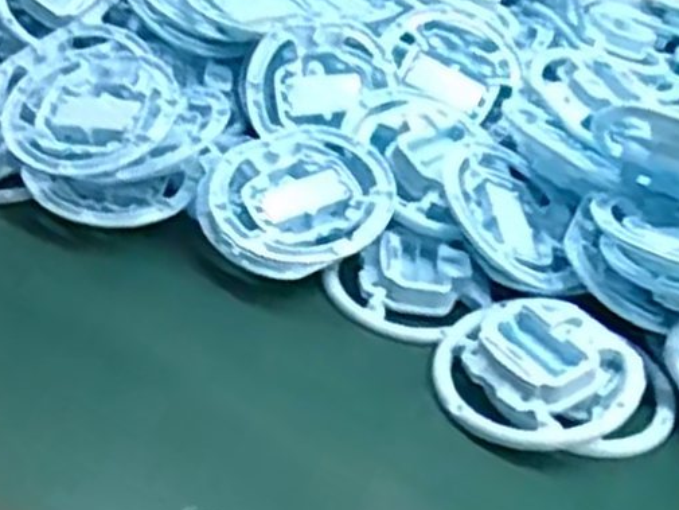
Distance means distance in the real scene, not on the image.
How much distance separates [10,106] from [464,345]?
0.319m

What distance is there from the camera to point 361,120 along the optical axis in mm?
664

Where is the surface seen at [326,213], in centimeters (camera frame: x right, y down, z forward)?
(-0.8, -2.5, 60.9)

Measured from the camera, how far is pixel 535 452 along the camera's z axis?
513 mm

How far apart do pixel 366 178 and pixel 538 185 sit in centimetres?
11.6

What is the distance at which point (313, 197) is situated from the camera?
0.617 metres

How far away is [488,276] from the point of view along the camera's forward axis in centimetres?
62.3

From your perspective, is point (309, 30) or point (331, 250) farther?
point (309, 30)

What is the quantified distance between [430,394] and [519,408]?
0.051 meters

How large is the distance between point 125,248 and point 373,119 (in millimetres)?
180

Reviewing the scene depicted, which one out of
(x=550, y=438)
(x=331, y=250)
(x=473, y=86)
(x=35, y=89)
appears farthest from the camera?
(x=473, y=86)

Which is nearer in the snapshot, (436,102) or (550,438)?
(550,438)

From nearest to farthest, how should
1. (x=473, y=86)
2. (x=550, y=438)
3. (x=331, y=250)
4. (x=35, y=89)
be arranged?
(x=550, y=438) → (x=331, y=250) → (x=35, y=89) → (x=473, y=86)

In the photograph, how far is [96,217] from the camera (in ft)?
1.970

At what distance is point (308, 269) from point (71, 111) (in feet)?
0.600

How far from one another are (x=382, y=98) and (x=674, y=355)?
9.80 inches

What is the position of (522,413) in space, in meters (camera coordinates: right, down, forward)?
(0.092, 0.080, 0.520)

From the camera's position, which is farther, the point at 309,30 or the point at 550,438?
the point at 309,30

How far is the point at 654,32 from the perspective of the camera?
924 millimetres

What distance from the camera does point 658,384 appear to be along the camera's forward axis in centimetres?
57.7

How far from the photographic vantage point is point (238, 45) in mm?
729

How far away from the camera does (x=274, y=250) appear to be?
1.923 feet

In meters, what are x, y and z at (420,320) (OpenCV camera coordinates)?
(0.046, 0.038, 0.590)
